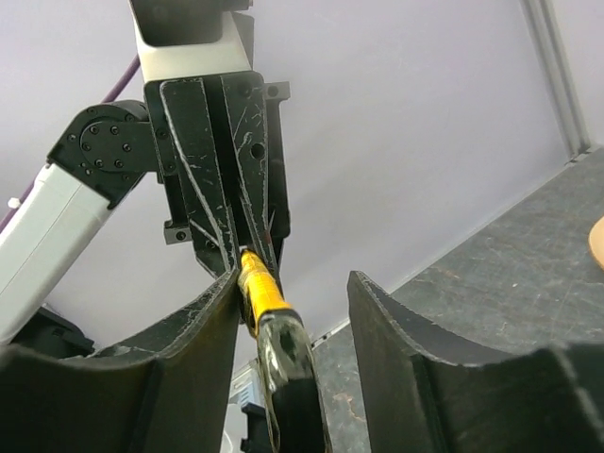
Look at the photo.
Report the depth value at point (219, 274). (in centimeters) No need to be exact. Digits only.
20
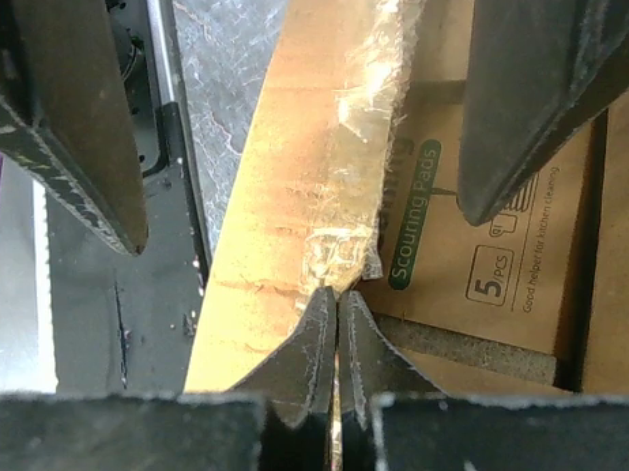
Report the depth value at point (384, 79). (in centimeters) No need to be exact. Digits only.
17
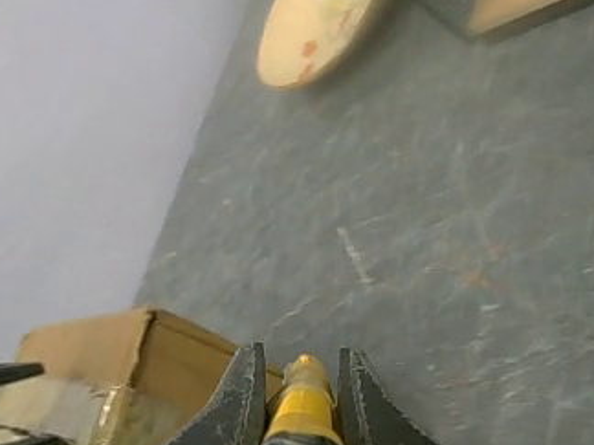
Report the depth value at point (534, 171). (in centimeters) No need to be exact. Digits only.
33
